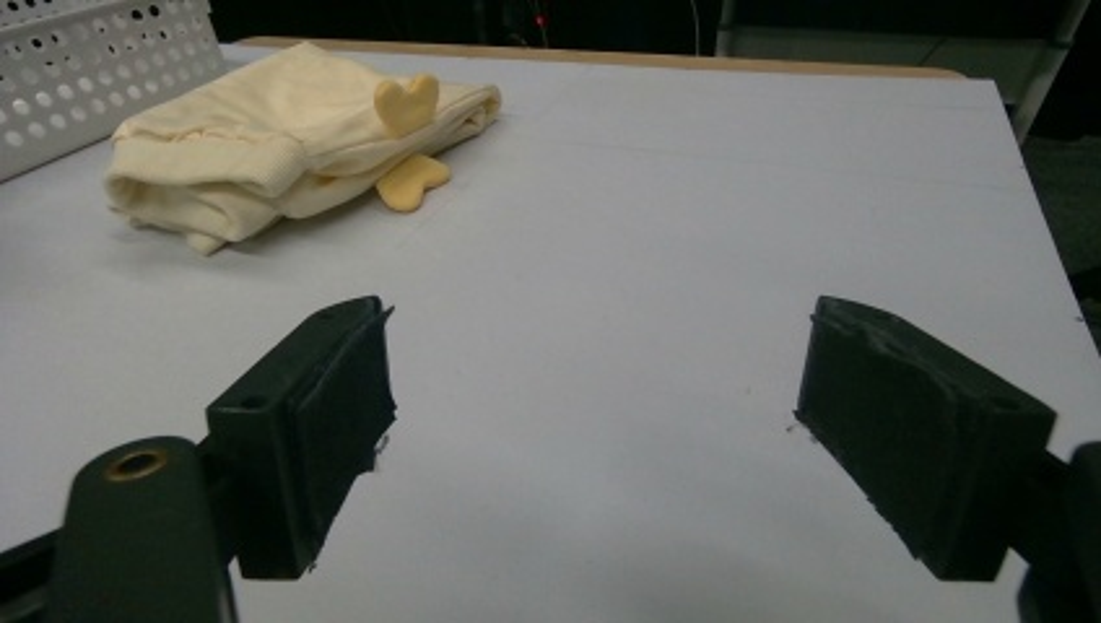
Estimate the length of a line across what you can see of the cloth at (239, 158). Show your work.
Actual size ≈ 17.4 cm
Edges: (117, 212), (424, 77)
Apparent size = √((424 - 117)² + (212 - 77)²) = 335 px
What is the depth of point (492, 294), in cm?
24.0
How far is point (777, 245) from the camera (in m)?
0.252
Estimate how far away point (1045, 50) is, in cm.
125.6
